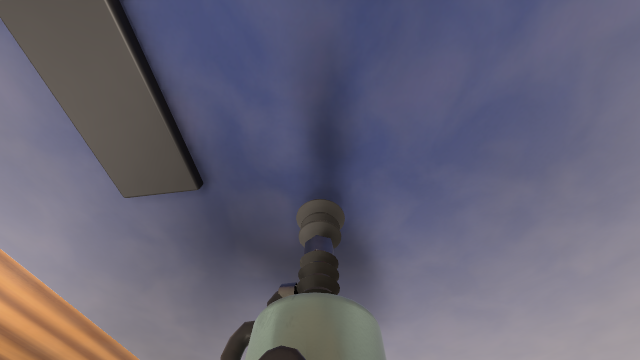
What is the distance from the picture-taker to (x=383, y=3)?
0.328 feet

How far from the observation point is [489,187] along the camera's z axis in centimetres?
14.5

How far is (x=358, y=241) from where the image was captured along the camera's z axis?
17.0cm

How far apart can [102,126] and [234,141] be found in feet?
0.213

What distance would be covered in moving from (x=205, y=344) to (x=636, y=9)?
0.383m

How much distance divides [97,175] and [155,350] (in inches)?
8.90

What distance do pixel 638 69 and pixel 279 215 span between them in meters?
0.195

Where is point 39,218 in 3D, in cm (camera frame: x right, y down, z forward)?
(-19.6, 2.7, 16.7)

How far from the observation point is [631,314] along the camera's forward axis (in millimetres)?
206

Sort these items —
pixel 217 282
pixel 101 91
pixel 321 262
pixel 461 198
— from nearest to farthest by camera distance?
pixel 321 262 < pixel 101 91 < pixel 461 198 < pixel 217 282

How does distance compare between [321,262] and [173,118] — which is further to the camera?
[173,118]

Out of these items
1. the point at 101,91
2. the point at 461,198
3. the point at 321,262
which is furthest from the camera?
the point at 461,198

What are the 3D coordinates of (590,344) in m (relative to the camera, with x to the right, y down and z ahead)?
(0.263, 0.160, 0.233)

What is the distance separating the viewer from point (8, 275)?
22.4 cm

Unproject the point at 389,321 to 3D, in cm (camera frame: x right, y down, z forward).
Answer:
(6.4, 13.1, 22.2)

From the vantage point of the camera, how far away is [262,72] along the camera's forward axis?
0.377 ft

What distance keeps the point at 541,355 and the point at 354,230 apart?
10.37 inches

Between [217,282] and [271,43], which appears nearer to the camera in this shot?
[271,43]

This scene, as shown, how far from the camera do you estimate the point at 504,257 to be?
17.5cm

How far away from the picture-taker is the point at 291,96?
0.395ft

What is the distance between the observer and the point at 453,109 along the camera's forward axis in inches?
4.78

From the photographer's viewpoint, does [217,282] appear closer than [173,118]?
No

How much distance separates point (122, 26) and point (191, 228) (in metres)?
0.120
